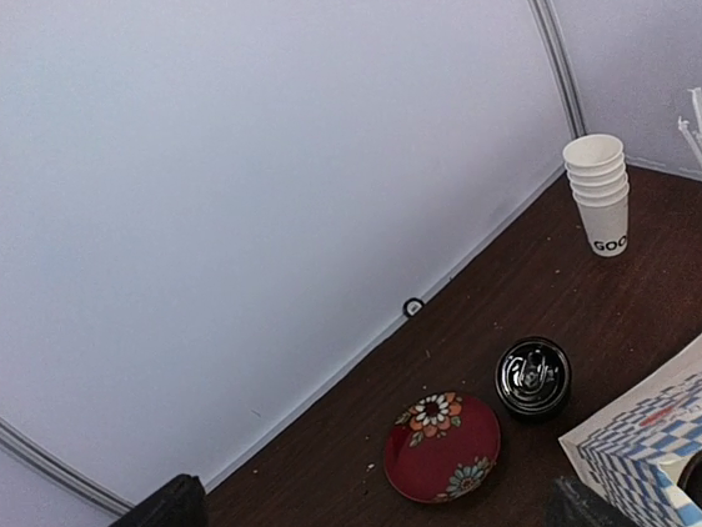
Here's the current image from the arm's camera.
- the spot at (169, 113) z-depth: 19.1 in
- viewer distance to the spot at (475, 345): 23.4 in
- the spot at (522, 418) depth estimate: 16.9 in
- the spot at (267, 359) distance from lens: 25.7 in
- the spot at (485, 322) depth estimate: 24.3 in
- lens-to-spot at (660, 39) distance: 20.7 in
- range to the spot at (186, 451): 24.6 in
